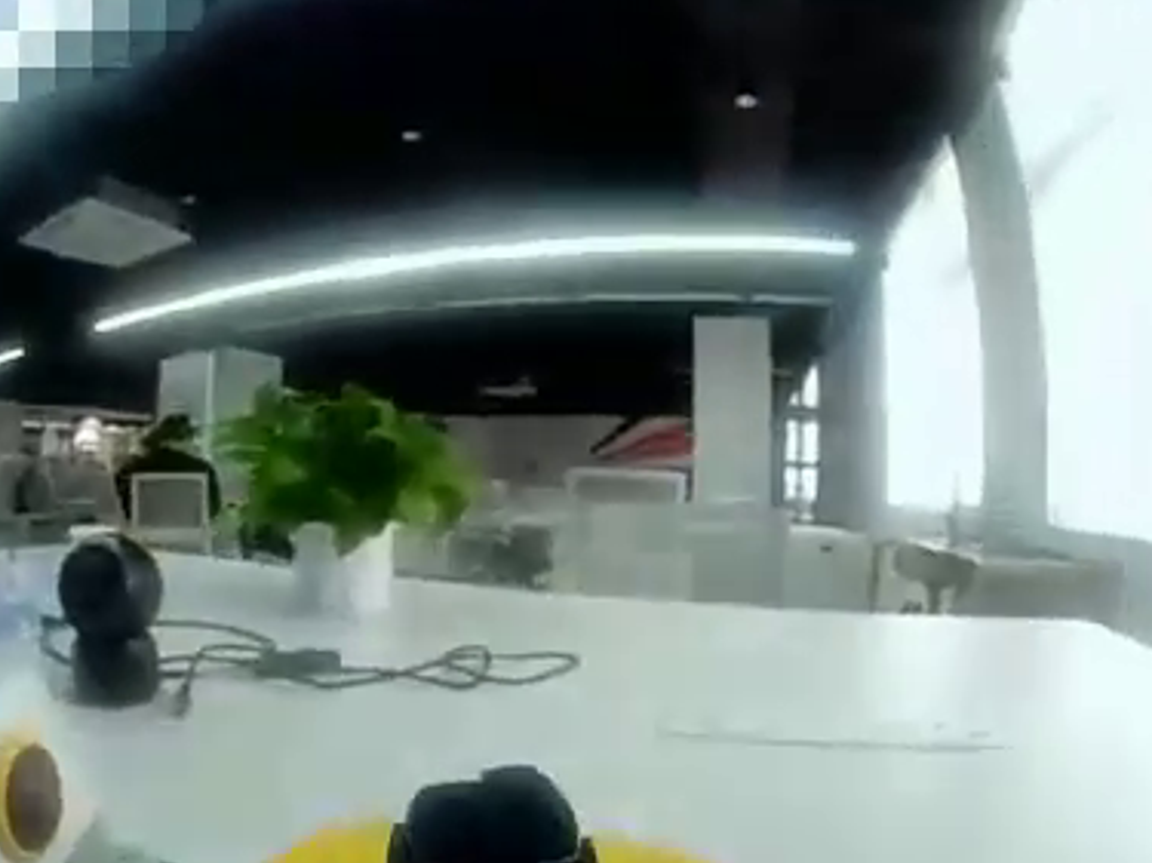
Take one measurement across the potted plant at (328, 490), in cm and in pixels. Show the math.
True size ~ 23.5 cm
Edges: (284, 535), (407, 412)
Apparent size = sqrt((407 - 284)**2 + (535 - 412)**2) = 174 px
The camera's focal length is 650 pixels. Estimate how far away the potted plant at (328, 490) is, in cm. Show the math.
Depth = focal length * true size / apparent size = 650 * 23.5 / 174 = 87.8 cm
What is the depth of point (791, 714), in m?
0.517
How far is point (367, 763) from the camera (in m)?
0.412
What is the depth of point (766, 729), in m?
0.482
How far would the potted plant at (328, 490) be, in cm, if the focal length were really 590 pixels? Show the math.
Depth = focal length * true size / apparent size = 590 * 23.5 / 174 = 79.7 cm
